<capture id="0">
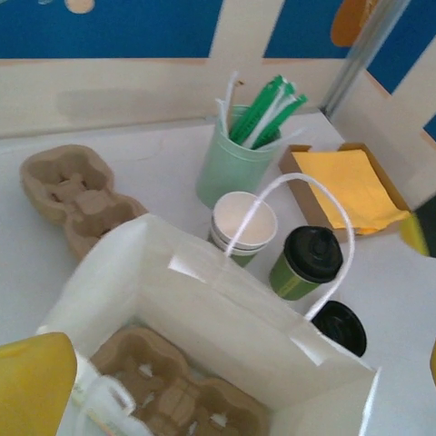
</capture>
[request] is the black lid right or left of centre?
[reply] right
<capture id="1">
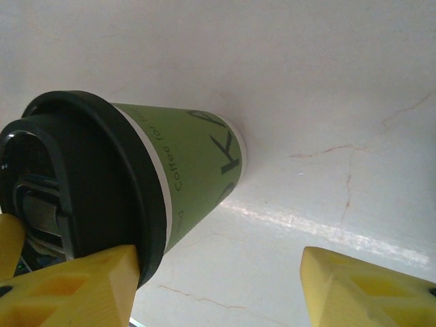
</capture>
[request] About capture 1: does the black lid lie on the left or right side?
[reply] left
